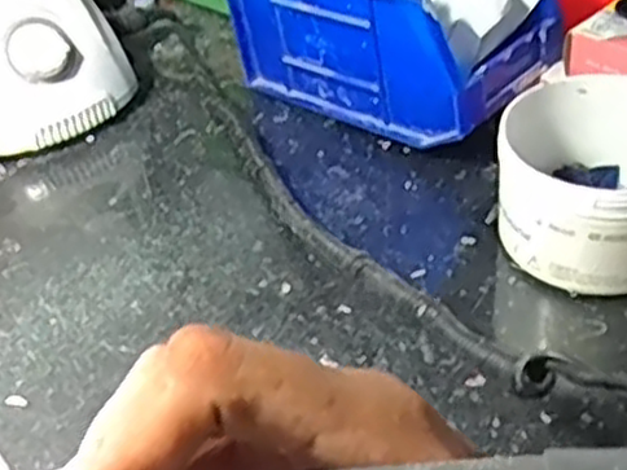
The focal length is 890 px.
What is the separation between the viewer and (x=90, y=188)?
49.8 centimetres

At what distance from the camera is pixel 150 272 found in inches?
17.26

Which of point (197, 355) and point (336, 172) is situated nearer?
point (197, 355)

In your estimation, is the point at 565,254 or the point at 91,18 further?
the point at 91,18

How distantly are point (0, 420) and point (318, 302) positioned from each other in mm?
141

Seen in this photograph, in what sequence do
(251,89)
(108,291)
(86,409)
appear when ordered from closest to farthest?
(86,409) → (108,291) → (251,89)

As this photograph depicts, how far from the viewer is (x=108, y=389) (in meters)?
0.383

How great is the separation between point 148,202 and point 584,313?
9.21 inches

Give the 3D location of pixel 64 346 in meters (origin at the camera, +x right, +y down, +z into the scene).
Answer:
(-0.110, 0.049, 0.406)

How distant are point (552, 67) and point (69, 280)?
27.6cm

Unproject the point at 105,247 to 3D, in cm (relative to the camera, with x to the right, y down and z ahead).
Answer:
(-10.4, 0.7, 45.6)

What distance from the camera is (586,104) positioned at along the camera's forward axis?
0.426m

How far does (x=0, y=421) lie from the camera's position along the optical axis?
376 mm

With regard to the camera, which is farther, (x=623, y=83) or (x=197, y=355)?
(x=623, y=83)

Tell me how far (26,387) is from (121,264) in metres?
0.080

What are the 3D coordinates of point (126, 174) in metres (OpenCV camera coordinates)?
(-0.103, -0.034, 0.504)

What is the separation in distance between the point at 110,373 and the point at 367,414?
0.736 feet

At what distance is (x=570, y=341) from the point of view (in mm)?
376

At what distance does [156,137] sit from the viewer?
529 mm

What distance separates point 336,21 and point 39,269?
19.7 centimetres

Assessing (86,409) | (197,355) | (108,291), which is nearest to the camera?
(197,355)

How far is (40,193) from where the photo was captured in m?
0.499

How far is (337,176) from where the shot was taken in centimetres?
48.2
